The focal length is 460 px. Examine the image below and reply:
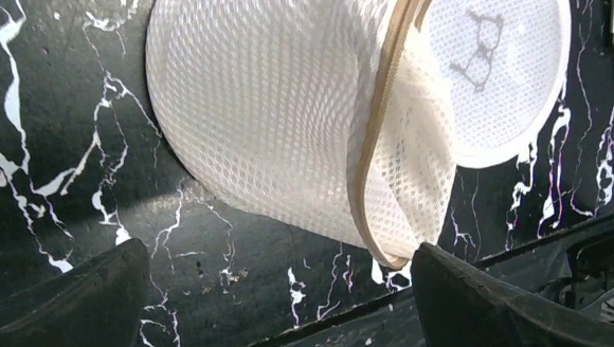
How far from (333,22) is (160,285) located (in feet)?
0.596

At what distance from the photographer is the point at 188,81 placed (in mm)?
208

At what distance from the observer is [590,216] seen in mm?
430

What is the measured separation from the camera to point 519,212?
385 mm

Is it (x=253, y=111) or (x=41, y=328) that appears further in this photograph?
(x=253, y=111)

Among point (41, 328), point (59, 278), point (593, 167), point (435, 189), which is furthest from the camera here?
point (593, 167)

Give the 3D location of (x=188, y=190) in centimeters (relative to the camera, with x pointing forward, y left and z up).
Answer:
(25.7, 6.7, -1.0)

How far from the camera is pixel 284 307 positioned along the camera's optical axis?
0.978 ft

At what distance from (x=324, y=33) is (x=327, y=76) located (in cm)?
1.5

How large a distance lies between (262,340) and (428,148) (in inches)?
6.35

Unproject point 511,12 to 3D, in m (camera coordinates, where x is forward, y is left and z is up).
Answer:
(0.342, -0.148, 0.116)

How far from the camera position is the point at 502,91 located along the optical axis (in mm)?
349

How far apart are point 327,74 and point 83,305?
0.358 ft

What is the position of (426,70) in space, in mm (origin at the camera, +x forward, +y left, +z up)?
(233, -59, 51)

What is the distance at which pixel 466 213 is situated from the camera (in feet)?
1.174

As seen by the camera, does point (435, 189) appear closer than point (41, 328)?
No

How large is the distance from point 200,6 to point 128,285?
0.386 feet

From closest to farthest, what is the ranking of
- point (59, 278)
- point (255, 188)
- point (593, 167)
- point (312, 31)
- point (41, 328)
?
point (41, 328)
point (59, 278)
point (312, 31)
point (255, 188)
point (593, 167)

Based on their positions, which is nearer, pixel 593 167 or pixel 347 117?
pixel 347 117

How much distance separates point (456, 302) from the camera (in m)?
0.110

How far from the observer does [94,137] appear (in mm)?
231

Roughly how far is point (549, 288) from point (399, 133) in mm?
269

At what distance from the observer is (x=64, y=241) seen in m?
0.231
